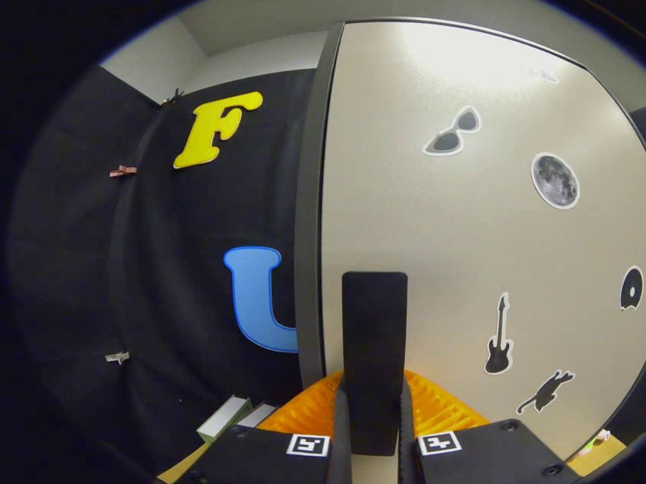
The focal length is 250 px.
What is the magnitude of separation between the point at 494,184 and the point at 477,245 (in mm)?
46

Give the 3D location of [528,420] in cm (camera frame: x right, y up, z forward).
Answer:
(15.3, -16.2, 9.4)

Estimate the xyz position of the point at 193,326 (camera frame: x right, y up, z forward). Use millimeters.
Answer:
(-474, -320, 755)

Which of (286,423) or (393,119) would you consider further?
(393,119)

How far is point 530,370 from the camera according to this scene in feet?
0.336

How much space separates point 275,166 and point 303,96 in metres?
0.317

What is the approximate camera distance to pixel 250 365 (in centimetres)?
68.7

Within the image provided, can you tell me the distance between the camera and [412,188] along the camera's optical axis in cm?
13.8

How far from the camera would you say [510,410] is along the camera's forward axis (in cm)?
10.1

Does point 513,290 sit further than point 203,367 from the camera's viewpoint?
No

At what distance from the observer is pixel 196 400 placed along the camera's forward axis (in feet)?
2.206

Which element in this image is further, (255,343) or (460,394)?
(255,343)

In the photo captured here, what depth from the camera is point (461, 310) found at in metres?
0.123

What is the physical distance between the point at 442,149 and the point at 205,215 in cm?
82.7

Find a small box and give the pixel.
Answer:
(224, 420)

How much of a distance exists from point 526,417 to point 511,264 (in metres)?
0.150

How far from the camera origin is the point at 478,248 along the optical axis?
4.93 inches

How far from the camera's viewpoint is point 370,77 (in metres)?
0.155

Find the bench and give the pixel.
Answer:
(180, 472)
